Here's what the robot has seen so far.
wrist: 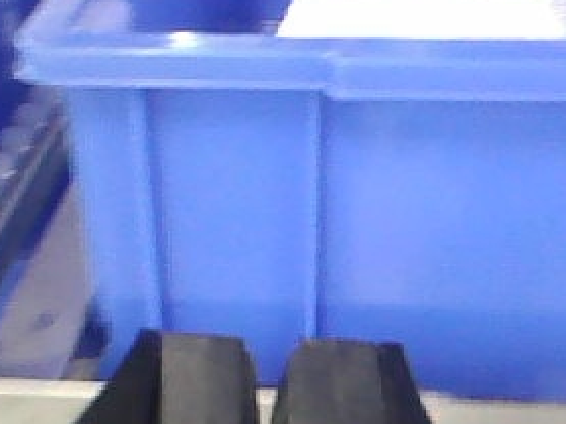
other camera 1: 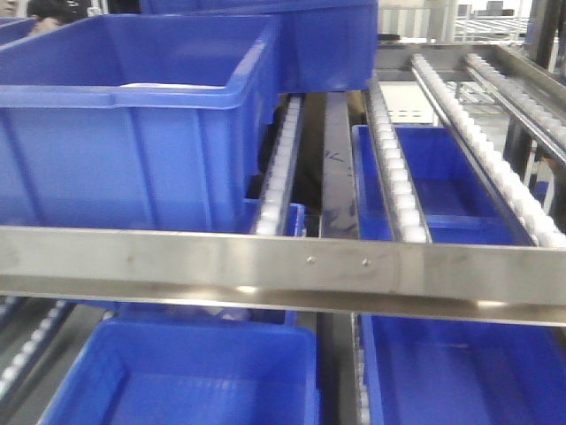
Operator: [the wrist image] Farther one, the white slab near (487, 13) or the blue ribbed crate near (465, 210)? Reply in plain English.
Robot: Probably the white slab.
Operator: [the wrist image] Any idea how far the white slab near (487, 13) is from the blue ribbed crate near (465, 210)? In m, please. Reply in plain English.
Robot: Around 0.260 m, point to point.
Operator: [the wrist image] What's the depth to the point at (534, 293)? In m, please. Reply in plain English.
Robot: The camera is 0.414 m from the point at (534, 293).
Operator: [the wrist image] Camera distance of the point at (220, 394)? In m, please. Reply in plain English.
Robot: Roughly 0.105 m.
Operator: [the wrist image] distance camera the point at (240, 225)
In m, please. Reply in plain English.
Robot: 0.413 m from the camera.
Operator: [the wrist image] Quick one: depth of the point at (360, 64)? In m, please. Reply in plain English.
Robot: 0.354 m.
